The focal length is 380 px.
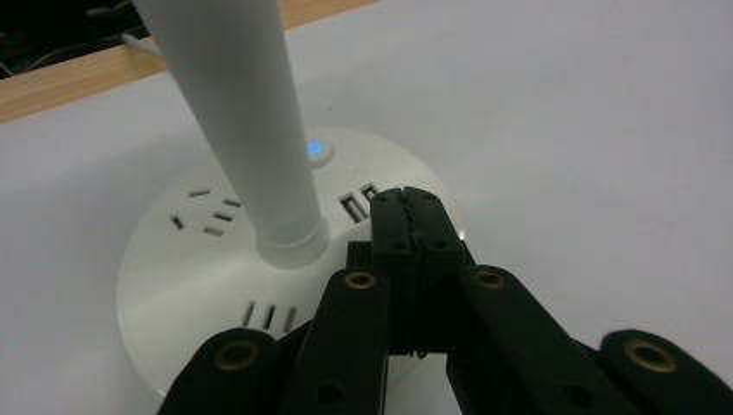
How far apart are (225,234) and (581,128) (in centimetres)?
18.4

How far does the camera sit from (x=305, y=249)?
0.377 feet

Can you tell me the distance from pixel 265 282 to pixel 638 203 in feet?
0.535

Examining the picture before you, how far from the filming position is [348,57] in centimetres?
24.3

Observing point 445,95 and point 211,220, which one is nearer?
point 211,220

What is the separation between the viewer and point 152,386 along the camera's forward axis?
98 mm

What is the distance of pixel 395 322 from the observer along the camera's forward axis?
0.260ft

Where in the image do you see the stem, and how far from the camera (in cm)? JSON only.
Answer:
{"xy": [234, 111], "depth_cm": 7.3}

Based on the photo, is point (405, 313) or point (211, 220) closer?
point (405, 313)

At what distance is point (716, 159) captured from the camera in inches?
7.11

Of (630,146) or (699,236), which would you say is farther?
(630,146)

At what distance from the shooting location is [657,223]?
159mm

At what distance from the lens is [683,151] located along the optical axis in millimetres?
185

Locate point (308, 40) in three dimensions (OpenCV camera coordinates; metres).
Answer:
(-0.039, -0.115, 0.259)

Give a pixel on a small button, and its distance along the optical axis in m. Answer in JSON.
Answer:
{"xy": [318, 149], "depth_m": 0.147}

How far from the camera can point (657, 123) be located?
0.198m

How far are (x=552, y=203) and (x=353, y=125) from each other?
0.105 m

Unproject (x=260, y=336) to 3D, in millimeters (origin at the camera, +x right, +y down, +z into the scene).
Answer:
(-17, 21, 61)
